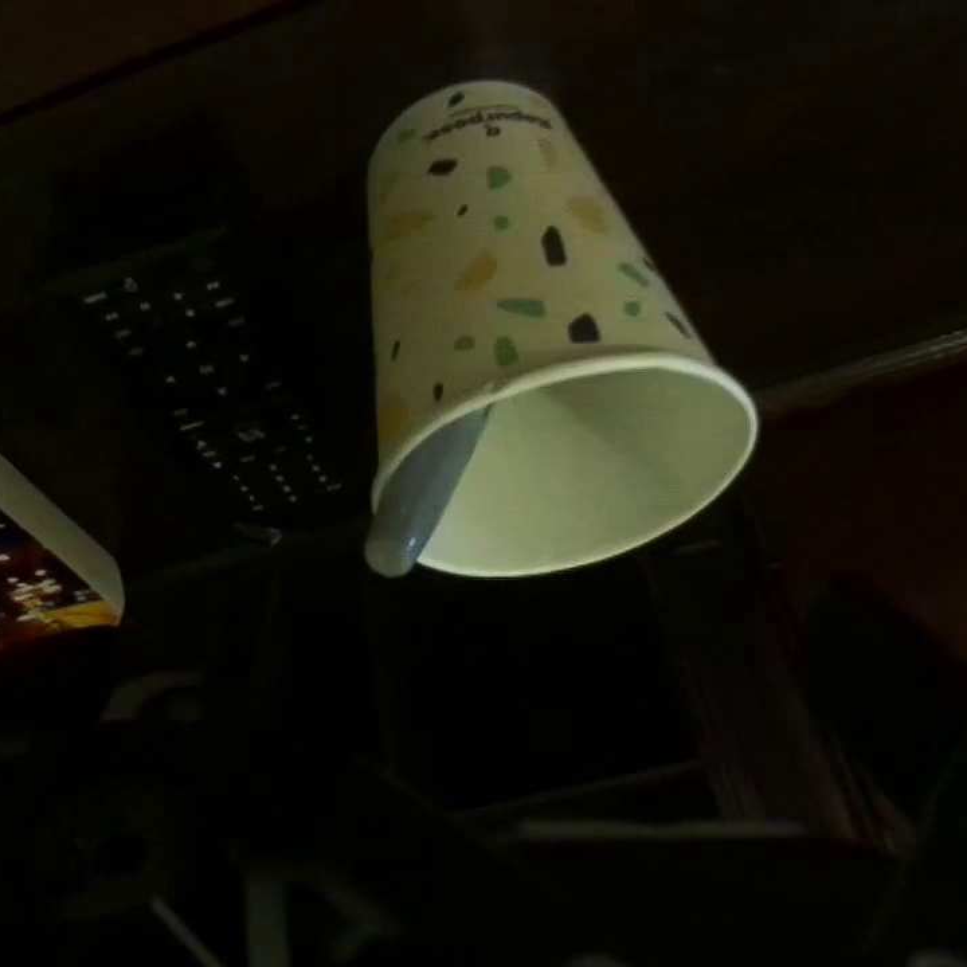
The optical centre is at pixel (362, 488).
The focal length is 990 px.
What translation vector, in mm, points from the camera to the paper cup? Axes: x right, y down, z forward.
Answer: (35, -34, 204)
